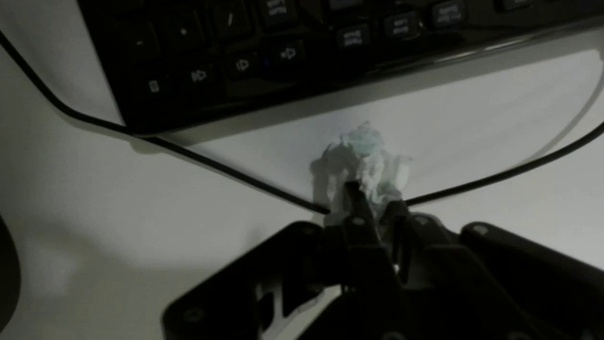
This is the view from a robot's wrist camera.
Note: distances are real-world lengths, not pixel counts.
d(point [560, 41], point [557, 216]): 9.3 centimetres
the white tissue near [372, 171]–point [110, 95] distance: 13.0 centimetres
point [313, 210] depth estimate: 19.1 centimetres
